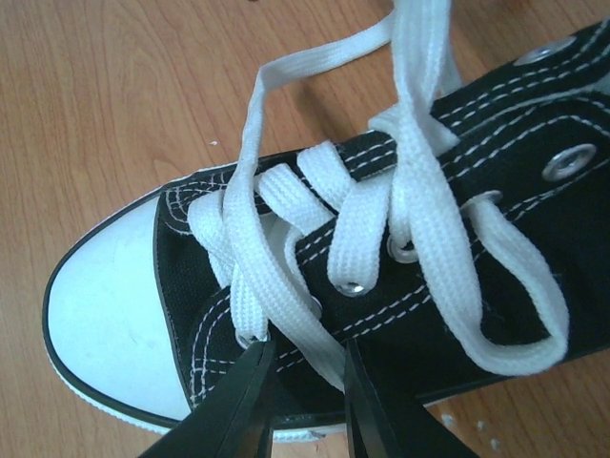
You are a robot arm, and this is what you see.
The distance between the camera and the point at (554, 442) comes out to 111 mm.
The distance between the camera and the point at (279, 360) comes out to 98 mm.
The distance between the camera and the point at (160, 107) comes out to 173 mm.
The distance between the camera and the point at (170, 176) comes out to 164 mm.
